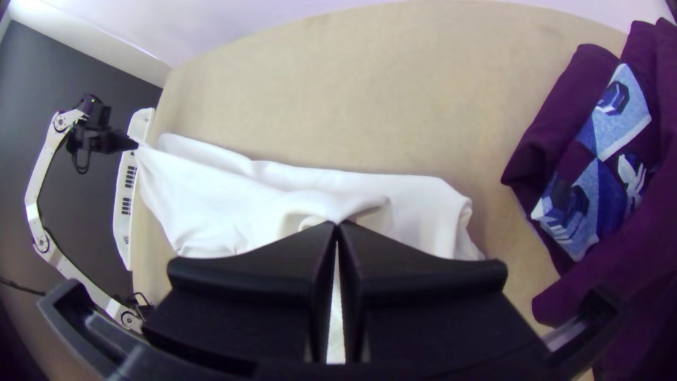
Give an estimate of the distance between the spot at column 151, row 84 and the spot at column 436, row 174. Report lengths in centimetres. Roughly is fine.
Roughly 176 centimetres in a straight line.
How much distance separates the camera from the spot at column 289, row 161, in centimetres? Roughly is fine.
It's about 27 centimetres away.
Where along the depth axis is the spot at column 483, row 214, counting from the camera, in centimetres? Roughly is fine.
About 17 centimetres.
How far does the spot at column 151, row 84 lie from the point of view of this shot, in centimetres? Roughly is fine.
120 centimetres.
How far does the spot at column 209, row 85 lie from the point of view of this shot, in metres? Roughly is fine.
The spot at column 209, row 85 sits about 0.42 metres away.
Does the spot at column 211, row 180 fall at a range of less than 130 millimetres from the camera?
no
